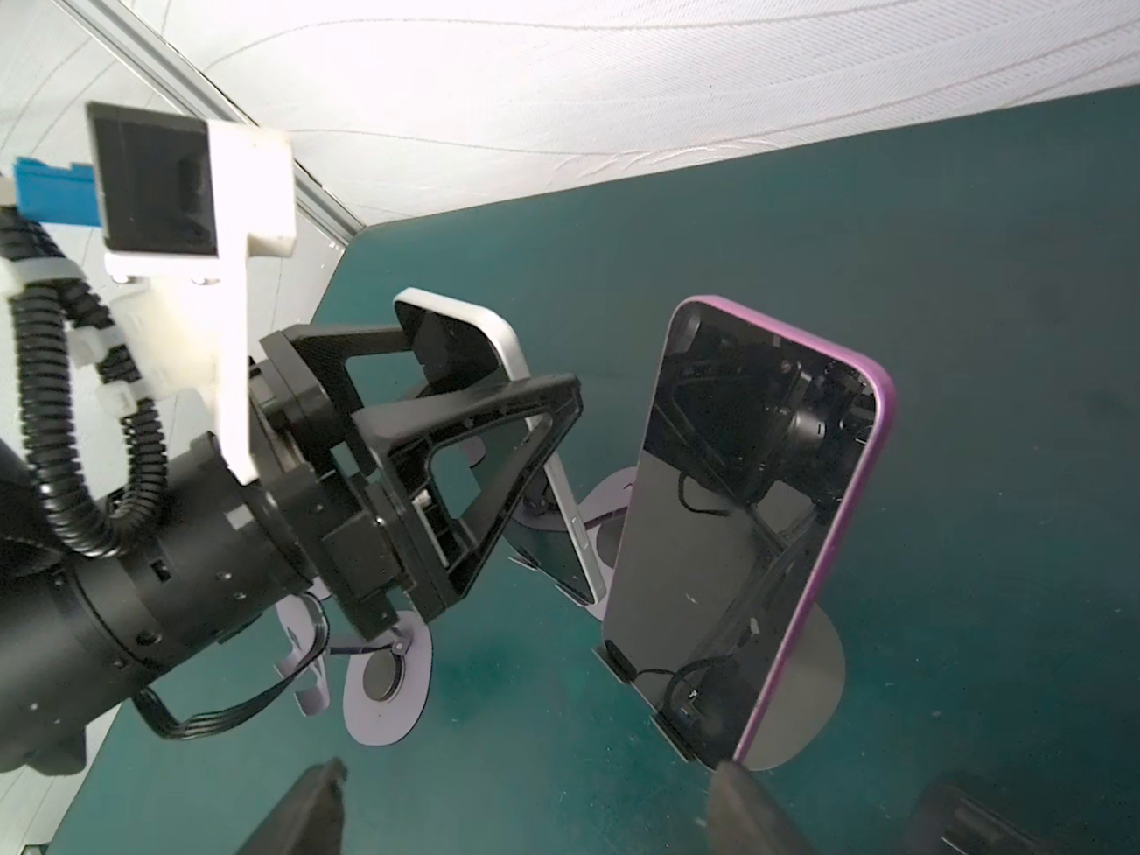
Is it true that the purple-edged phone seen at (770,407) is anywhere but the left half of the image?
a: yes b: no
a
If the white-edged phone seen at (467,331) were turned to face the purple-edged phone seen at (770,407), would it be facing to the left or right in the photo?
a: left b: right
b
